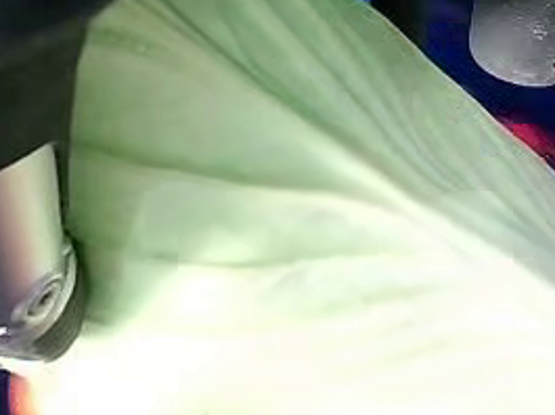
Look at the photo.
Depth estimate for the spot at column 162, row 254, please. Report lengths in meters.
approx. 0.096 meters

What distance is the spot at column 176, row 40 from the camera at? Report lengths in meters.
approx. 0.089 meters

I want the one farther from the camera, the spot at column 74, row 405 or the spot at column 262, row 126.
the spot at column 74, row 405

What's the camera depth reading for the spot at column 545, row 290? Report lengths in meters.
approx. 0.110 meters

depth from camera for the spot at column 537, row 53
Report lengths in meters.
approx. 0.121 meters

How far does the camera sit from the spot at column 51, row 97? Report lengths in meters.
approx. 0.068 meters

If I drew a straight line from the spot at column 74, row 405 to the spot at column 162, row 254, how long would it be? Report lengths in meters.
approx. 0.032 meters

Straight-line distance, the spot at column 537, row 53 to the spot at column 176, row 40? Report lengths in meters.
approx. 0.071 meters

